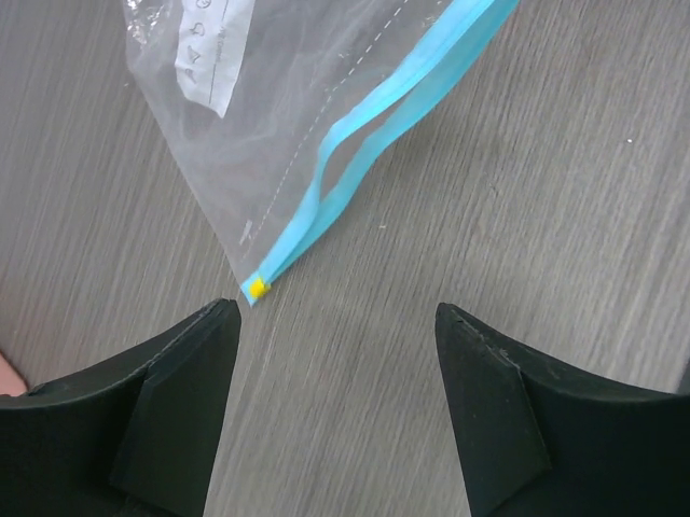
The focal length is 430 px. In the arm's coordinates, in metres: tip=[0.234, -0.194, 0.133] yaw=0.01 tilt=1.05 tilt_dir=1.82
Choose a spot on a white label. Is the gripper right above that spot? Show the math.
White label: pixel (214, 27)
Going straight down, the gripper lands at: (413, 313)
Error right in the picture ≈ -0.151 m
Error up in the picture ≈ 0.227 m
Picture right, in the arm's axes = (cos(yaw), sin(yaw)) = (cos(0.01), sin(0.01)) = (1.000, 0.010)
Picture up, in the arm's axes = (-sin(yaw), cos(yaw)) = (-0.010, 1.000)
Move = error right × picture right + error up × picture up = -0.151 × (1.000, 0.010) + 0.227 × (-0.010, 1.000) = (-0.153, 0.225) m
Target = tip + move = (0.234, -0.194) + (-0.153, 0.225) = (0.081, 0.031) m
Distance to move = √((-0.153)² + 0.225²) = 0.272 m
Lined up (within 0.02 m)? 0.272 ≥ 0.02, so no
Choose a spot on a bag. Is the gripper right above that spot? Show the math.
Bag: pixel (278, 97)
Going straight down, the gripper lands at: (413, 313)
Error right in the picture ≈ -0.092 m
Error up in the picture ≈ 0.156 m
Picture right, in the arm's axes = (cos(yaw), sin(yaw)) = (cos(0.01), sin(0.01)) = (1.000, 0.010)
Picture up, in the arm's axes = (-sin(yaw), cos(yaw)) = (-0.010, 1.000)
Move = error right × picture right + error up × picture up = -0.092 × (1.000, 0.010) + 0.156 × (-0.010, 1.000) = (-0.094, 0.155) m
Target = tip + move = (0.234, -0.194) + (-0.094, 0.155) = (0.140, -0.039) m
Distance to move = √((-0.094)² + 0.155²) = 0.181 m
Lined up (within 0.02 m)? 0.181 ≥ 0.02, so no
